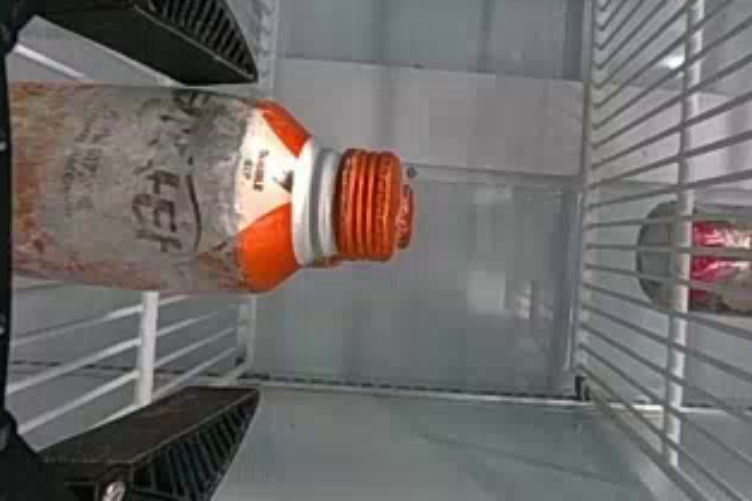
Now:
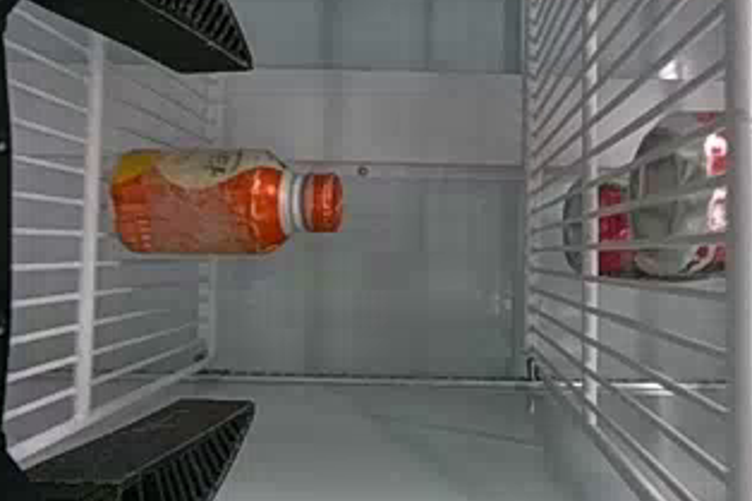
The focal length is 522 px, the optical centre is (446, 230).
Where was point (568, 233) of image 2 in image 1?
[642, 260]
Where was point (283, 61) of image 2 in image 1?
[330, 53]
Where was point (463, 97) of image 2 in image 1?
[520, 101]
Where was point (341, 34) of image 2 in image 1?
[394, 27]
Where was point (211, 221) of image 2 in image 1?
hidden
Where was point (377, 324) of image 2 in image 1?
[419, 333]
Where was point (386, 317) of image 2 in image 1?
[429, 326]
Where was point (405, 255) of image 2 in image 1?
[452, 263]
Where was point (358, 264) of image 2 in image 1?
[402, 270]
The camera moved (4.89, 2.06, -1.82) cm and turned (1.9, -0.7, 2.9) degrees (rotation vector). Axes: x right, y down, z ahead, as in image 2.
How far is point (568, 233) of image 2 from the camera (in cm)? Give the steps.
In image 1: (642, 260)
Lens distortion: small
Corrected for the turn = (642, 260) rotated by (-1.9, 0.7, -2.9) degrees = (651, 267)
Disparity in x = 651 - 568 = 83 px
Pixels from centre = 651 - 446 = 205 px
Depth = (focal length * move right - pixels from centre * move ahead) / disparity = (522 * 4.89 - 205 * (-1.82)) / 83 = (2552.58 - (-373.1)) / 83 = 2925.68 / 83 = 35.2 cm
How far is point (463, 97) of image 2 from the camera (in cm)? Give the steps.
In image 1: (520, 101)
Lens distortion: small
Corrected for the turn = (520, 101) rotated by (-1.9, 0.7, -2.9) degrees = (520, 115)
Disparity in x = 520 - 463 = 57 px
Pixels from centre = 520 - 446 = 74 px
Depth = (focal length * move right - pixels from centre * move ahead) / disparity = (522 * 4.89 - 74 * (-1.82)) / 57 = (2552.58 - (-134.68)) / 57 = 2687.26 / 57 = 47.1 cm
